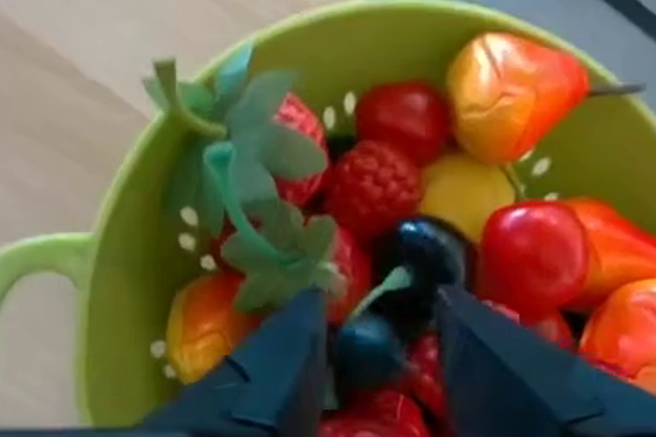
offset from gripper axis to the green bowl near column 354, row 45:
left by 0.7 cm / up by 4.8 cm
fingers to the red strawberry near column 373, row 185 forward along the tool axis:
2.9 cm
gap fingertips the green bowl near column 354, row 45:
6.6 cm
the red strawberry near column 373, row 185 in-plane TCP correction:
left by 0.3 cm / up by 1.8 cm
